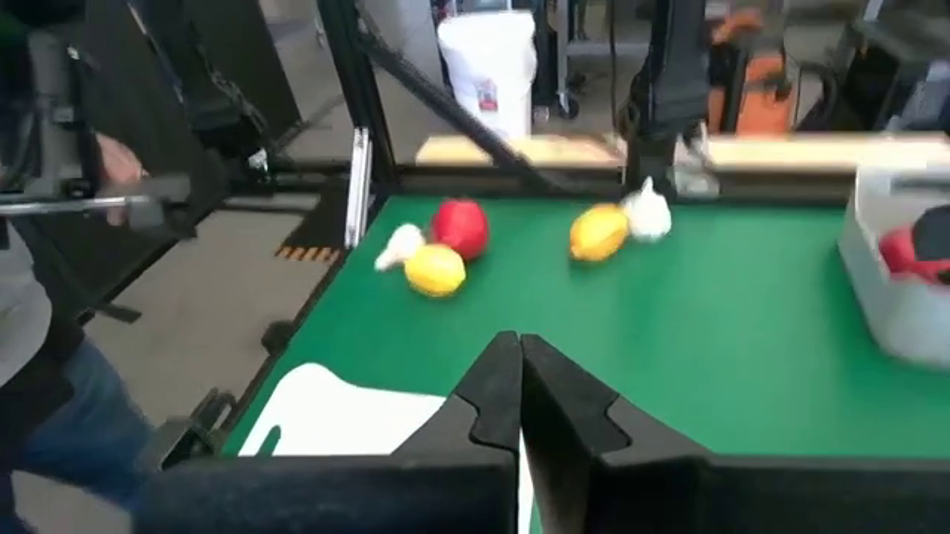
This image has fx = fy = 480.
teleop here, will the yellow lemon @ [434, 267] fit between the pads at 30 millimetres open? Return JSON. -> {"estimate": false}
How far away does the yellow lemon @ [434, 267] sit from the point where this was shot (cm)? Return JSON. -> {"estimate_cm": 50.8}
